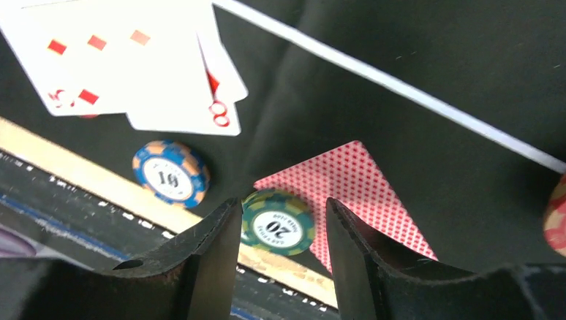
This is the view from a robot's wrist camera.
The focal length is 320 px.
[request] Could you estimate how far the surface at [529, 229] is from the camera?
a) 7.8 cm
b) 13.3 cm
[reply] b
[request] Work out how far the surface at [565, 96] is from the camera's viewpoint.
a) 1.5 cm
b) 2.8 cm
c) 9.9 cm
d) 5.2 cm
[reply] c
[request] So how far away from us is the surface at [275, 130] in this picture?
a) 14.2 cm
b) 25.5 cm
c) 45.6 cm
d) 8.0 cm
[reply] a
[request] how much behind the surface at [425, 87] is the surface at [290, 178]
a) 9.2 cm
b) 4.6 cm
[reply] b
